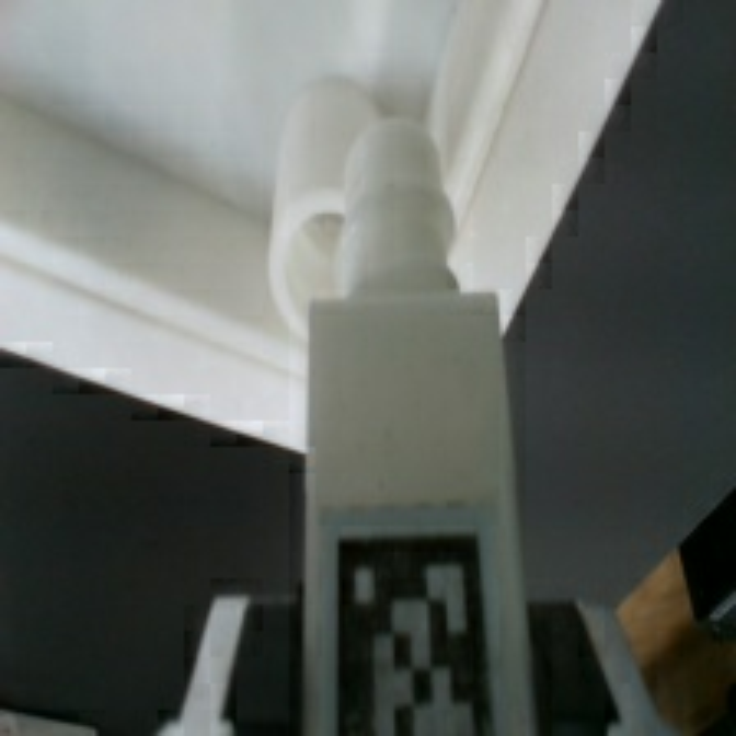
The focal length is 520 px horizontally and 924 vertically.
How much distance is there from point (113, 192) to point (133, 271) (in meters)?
0.02

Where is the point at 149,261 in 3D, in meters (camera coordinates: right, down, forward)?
(-0.061, -0.016, 0.142)

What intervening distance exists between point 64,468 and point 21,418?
0.070 feet

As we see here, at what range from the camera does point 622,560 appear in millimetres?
255

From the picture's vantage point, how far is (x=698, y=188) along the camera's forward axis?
0.16m

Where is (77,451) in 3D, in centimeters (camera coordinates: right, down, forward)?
(-12.2, 2.1, 21.5)

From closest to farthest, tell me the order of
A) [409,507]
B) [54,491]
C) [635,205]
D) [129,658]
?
[409,507] < [635,205] < [54,491] < [129,658]

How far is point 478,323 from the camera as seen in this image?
0.254 ft

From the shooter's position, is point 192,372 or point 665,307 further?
point 665,307

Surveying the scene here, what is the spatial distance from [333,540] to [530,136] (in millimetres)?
72

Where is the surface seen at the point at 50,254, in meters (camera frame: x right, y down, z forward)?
(-0.083, -0.016, 0.134)

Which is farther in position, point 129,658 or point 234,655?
point 129,658

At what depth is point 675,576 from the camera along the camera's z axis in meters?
1.61

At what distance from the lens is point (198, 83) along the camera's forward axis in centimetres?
14.0

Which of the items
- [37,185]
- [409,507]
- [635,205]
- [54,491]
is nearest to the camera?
[409,507]

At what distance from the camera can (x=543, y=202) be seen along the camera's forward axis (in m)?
0.12

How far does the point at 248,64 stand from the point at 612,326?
5.17 inches

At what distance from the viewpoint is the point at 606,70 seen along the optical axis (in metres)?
0.11

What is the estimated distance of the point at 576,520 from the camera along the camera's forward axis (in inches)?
9.42

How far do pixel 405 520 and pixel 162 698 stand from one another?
317 millimetres

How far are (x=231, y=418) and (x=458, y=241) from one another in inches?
3.00

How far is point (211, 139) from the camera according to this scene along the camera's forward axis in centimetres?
14.8

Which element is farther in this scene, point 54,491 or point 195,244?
point 54,491
